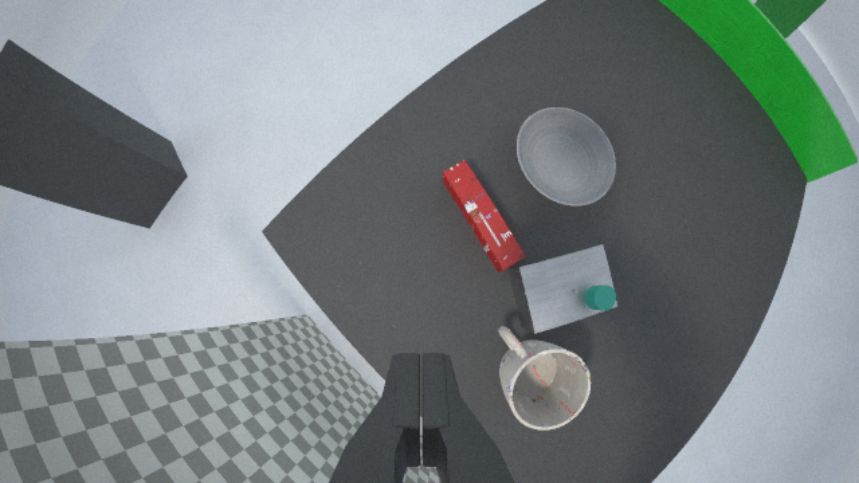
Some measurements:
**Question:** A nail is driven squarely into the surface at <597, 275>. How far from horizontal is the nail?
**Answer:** 90°

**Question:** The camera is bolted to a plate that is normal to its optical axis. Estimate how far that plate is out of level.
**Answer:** 9°

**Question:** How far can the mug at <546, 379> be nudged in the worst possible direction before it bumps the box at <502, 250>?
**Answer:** 65 mm

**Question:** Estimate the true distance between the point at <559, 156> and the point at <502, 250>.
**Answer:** 174 mm

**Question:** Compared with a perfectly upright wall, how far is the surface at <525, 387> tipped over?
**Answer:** 90°

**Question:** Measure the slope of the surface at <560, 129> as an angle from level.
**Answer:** 35°

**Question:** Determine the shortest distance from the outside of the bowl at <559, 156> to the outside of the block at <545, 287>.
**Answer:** 55 mm

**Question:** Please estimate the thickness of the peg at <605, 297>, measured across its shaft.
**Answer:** 28 mm

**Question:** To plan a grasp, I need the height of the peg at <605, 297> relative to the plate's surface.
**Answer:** 26 mm

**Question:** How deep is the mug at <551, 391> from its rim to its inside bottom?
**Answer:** 94 mm

